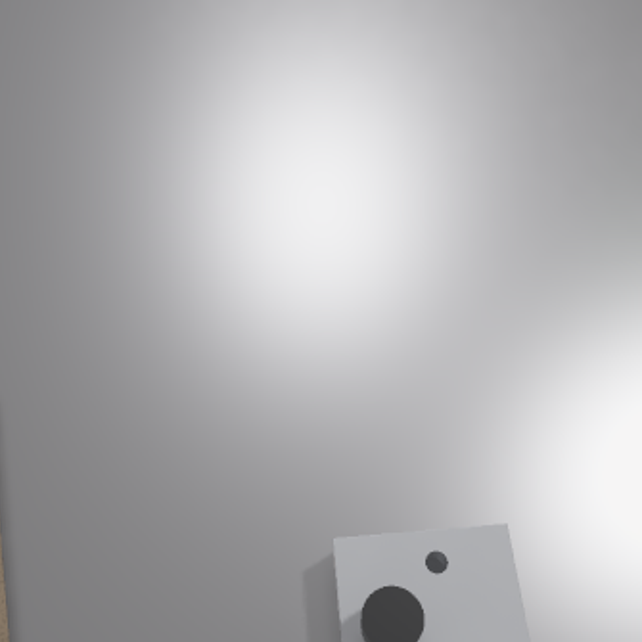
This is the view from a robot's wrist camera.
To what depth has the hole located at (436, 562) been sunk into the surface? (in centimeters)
1.5 centimetres
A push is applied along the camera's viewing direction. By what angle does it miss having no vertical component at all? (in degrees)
61 degrees
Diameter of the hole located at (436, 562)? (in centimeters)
0.9 centimetres
